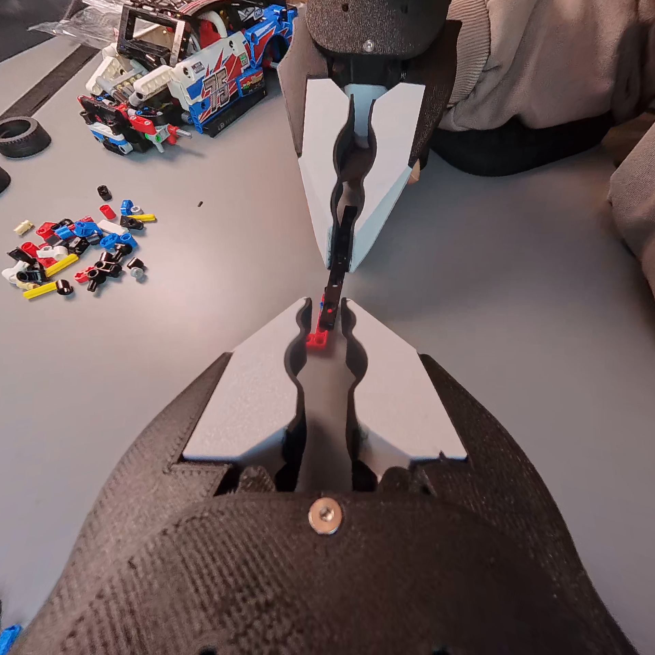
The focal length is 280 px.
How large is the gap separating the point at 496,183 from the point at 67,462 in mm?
363

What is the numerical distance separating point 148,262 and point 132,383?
0.299ft

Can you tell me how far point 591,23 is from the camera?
0.20m

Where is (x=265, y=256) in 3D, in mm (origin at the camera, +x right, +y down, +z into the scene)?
(-47, -54, 206)

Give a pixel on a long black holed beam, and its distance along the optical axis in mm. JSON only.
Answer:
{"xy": [336, 287], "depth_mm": 157}

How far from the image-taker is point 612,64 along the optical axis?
0.21 m

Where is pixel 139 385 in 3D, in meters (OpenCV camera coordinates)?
(-0.111, 0.034, 0.161)

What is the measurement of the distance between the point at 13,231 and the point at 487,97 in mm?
400

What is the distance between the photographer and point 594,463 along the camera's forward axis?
14.5cm

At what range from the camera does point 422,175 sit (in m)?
0.25

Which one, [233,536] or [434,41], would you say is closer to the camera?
[233,536]

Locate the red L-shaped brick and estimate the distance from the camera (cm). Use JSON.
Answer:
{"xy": [320, 338], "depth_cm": 17.1}

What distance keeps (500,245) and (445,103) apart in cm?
11.3

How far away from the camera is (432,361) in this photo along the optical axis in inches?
3.66

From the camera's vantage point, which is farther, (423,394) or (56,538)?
(56,538)

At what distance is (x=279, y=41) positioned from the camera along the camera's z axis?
309 millimetres

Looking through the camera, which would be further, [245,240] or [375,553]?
[245,240]

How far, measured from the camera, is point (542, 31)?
206 millimetres

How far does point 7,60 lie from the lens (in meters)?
0.34
